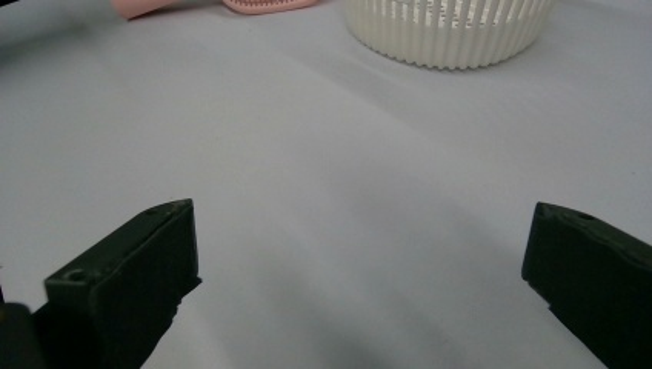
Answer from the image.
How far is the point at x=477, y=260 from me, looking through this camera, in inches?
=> 5.7in.
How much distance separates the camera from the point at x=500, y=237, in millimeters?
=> 149mm.
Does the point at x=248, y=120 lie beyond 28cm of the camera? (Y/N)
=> N.
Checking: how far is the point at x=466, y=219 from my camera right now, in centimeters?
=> 15.7cm.
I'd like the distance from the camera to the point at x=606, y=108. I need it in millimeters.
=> 189mm.
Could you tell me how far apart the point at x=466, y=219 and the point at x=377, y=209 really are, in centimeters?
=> 4.2cm.
